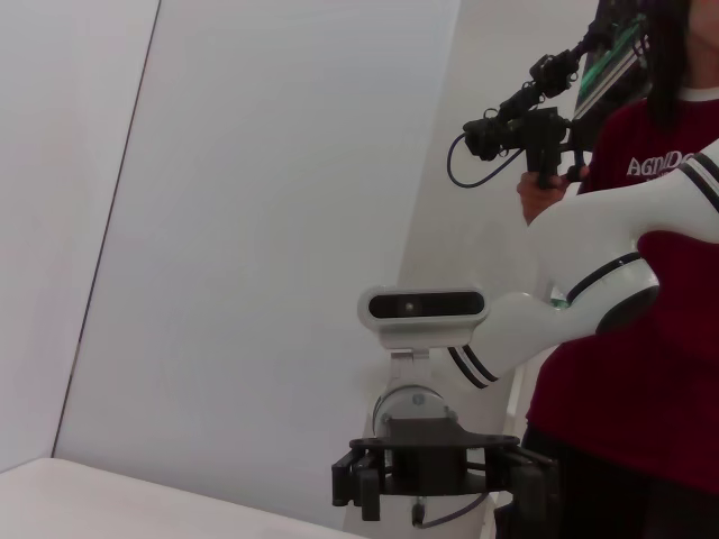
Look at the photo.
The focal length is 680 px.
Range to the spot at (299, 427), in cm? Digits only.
92.4

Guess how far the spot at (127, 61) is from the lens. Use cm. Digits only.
87.6

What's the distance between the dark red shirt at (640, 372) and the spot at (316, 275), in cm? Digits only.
47.4

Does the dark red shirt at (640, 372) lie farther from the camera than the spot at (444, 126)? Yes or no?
no

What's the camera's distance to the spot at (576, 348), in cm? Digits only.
105.9

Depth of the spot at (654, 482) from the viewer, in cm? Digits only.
93.9

